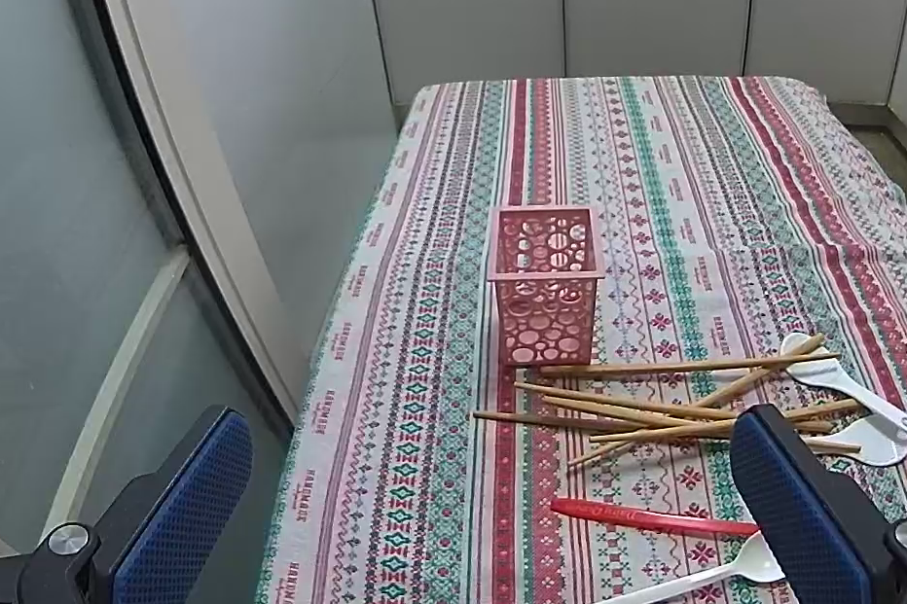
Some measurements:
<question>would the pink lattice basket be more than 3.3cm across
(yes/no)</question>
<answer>yes</answer>
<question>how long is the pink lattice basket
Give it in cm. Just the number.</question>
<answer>11.8</answer>
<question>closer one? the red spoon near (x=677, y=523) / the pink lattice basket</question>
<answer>red spoon</answer>
